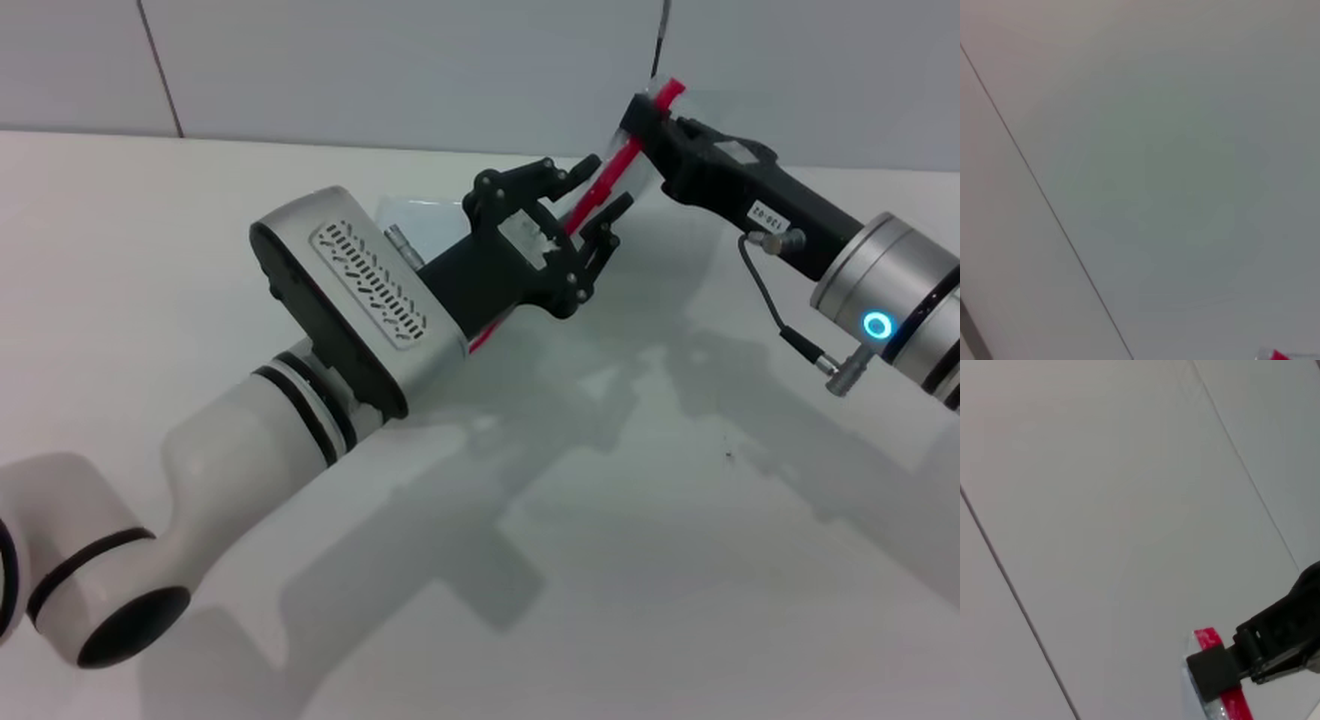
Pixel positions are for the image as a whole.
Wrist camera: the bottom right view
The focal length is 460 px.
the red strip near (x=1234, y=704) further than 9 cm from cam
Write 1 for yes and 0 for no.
1
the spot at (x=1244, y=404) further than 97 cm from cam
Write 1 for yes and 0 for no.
0
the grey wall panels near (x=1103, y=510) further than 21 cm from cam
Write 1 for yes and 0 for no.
1
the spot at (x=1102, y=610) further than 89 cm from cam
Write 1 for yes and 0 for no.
0
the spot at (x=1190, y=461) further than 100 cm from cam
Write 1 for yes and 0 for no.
0
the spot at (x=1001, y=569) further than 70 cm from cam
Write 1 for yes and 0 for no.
0
